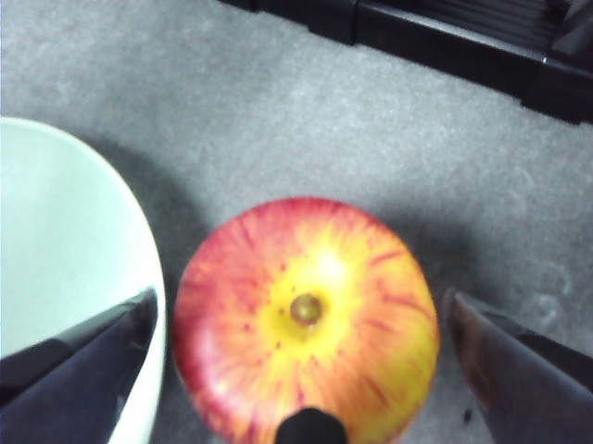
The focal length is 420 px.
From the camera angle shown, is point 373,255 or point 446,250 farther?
point 446,250

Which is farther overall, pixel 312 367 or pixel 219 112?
pixel 219 112

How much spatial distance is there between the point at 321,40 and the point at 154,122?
8.9 cm

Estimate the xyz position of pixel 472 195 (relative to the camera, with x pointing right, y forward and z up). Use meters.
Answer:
(0.067, 0.166, 0.010)

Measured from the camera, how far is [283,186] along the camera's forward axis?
179mm

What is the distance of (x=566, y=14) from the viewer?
0.171 meters

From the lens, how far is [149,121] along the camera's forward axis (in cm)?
20.1

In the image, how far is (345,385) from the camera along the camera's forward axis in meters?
0.090

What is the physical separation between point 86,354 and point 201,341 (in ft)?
0.082

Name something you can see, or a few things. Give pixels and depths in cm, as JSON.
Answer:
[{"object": "red apple", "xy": [371, 277], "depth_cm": 9.7}]

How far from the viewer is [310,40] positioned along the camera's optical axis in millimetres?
203

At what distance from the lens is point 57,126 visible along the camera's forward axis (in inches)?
8.20

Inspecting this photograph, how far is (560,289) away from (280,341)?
11.1 cm

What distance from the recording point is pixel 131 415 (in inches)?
5.83

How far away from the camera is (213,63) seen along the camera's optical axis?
0.678 feet

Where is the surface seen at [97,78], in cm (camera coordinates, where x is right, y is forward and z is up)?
(-10.5, 21.4, 7.3)

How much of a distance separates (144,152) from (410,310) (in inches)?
5.91

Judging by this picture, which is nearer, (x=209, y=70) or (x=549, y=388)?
(x=549, y=388)
